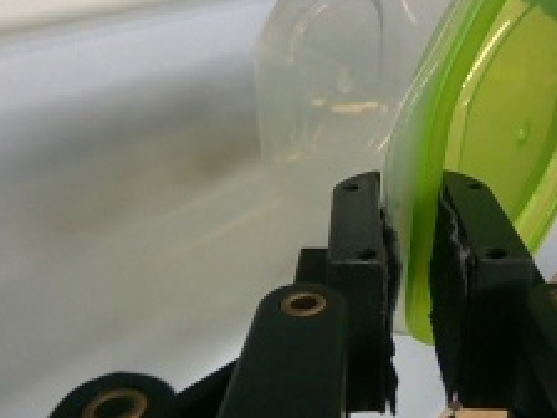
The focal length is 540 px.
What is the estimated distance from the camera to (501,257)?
2.96 inches

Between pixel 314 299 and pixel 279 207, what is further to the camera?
pixel 279 207

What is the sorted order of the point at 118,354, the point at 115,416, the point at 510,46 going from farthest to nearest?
the point at 118,354 > the point at 510,46 > the point at 115,416

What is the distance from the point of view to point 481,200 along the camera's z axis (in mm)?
92

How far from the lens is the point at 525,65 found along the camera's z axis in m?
0.145

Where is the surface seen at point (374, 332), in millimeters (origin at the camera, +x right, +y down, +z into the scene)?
(14, 18, 78)

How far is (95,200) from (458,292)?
0.536 ft

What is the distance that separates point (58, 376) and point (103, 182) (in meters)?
0.072

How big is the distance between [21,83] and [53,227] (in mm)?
60

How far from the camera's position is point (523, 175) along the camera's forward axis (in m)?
0.167

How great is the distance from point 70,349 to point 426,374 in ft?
0.480

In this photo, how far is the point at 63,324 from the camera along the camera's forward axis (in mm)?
189

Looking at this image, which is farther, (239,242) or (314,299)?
(239,242)

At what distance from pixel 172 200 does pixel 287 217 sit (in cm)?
5.0

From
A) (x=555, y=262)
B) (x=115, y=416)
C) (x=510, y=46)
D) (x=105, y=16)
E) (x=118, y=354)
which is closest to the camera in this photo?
(x=115, y=416)

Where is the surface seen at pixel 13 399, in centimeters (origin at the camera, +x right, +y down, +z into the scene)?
(-7.8, 5.7, 17.5)

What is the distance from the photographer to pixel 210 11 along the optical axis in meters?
0.277

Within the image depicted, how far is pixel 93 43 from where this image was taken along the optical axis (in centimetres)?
24.0

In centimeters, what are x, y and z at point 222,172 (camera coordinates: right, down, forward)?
(-2.3, -1.6, 24.0)

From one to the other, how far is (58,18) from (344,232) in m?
0.188

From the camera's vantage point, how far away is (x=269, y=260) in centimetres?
23.1

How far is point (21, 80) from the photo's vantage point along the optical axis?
0.720 feet
